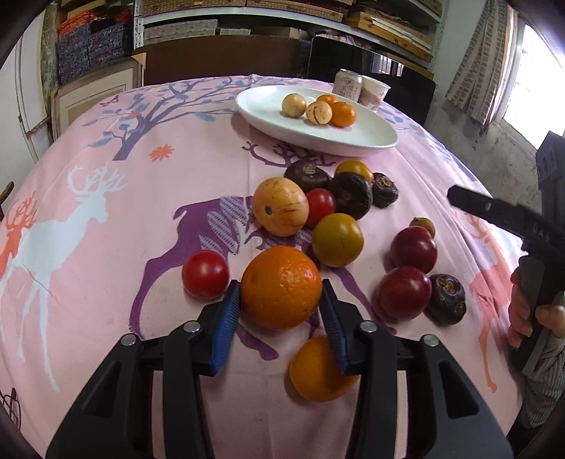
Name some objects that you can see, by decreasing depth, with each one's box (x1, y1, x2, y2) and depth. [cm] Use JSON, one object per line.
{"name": "paper cup", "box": [358, 76, 391, 106], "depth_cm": 38.7}
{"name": "metal can", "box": [332, 69, 363, 102], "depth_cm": 37.7}
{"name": "white oval plate", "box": [236, 85, 398, 157], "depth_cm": 31.6}
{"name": "beige round fruit", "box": [281, 93, 307, 118], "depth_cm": 28.8}
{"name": "beige round fruit", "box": [306, 101, 333, 125], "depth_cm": 27.9}
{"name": "dark brown dried fruit", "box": [372, 173, 399, 208], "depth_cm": 20.0}
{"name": "dark brown dried fruit", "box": [284, 160, 331, 193], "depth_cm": 18.8}
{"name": "dark brown dried fruit", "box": [327, 172, 373, 220], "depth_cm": 16.8}
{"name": "red cherry tomato", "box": [305, 188, 337, 229], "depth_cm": 16.2}
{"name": "beige round fruit", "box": [252, 177, 309, 237], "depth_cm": 14.4}
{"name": "red cherry tomato", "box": [390, 226, 438, 273], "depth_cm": 13.8}
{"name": "dark brown dried fruit", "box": [425, 274, 466, 326], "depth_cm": 12.1}
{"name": "red cherry tomato", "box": [377, 266, 432, 321], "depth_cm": 11.6}
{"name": "red cherry tomato", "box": [182, 250, 230, 299], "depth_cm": 11.6}

